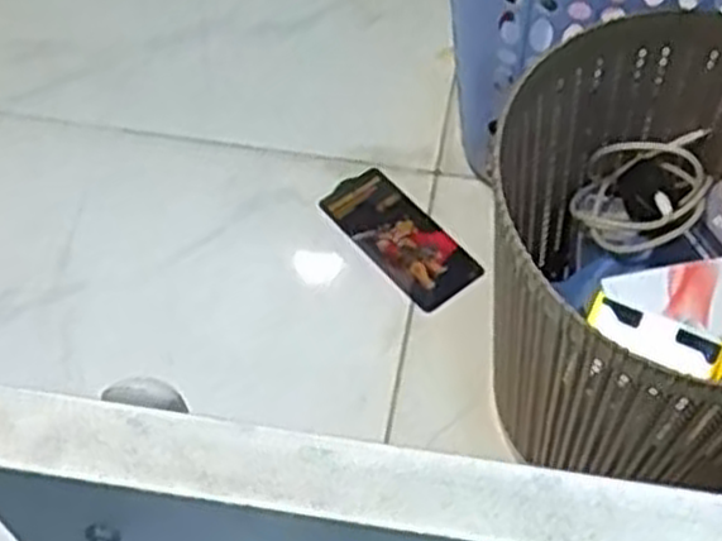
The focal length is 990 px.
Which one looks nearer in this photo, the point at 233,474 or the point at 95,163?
the point at 233,474

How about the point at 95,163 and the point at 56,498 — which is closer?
the point at 56,498

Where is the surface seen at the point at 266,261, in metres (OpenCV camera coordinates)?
(-0.081, -0.008, 0.845)

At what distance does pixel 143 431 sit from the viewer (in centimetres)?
21.0

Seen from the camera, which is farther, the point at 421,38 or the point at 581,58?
the point at 421,38

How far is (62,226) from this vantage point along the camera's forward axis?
0.872 meters

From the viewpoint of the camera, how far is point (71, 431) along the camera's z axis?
0.688 ft

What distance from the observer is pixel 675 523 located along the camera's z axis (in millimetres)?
196

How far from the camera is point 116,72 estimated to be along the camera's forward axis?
3.070 ft

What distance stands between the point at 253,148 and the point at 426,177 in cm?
16.7

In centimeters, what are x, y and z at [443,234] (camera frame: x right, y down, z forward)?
(7.1, -3.1, 85.0)

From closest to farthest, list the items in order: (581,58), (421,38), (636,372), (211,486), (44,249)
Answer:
(211,486)
(636,372)
(581,58)
(44,249)
(421,38)

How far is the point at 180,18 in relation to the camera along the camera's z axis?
0.988 meters

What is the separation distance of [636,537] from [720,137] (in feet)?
1.714

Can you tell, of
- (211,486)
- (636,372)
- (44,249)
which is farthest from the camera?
(44,249)

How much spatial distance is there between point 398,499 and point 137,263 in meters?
0.673

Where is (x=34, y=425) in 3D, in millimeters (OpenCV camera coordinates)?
(-68, 32, 210)

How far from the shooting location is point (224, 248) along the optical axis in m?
0.855

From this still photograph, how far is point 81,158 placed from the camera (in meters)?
0.899

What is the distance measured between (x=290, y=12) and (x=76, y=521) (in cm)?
83.8

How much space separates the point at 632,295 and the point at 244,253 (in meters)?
0.374

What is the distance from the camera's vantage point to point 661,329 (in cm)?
57.3
